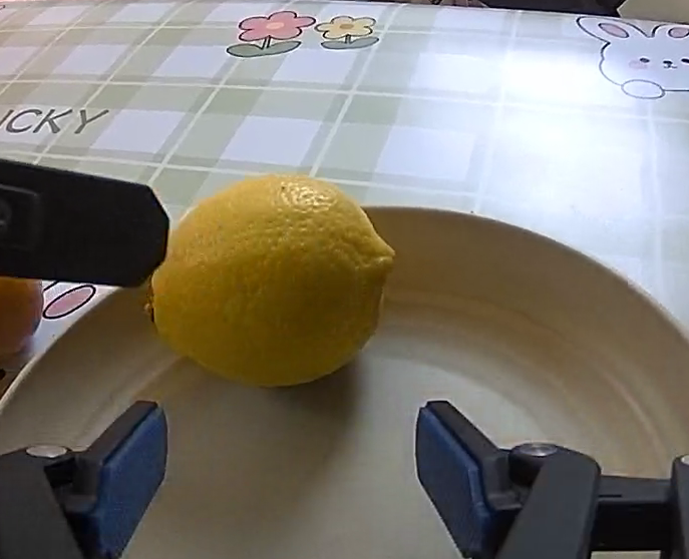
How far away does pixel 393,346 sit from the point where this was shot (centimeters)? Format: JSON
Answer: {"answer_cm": 21.7}
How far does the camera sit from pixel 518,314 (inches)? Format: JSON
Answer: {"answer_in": 8.2}
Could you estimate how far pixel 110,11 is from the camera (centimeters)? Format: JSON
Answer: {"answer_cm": 42.6}
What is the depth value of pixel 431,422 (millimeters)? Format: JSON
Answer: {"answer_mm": 122}
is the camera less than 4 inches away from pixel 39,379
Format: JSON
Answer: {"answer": false}
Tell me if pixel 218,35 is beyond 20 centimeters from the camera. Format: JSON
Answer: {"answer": true}
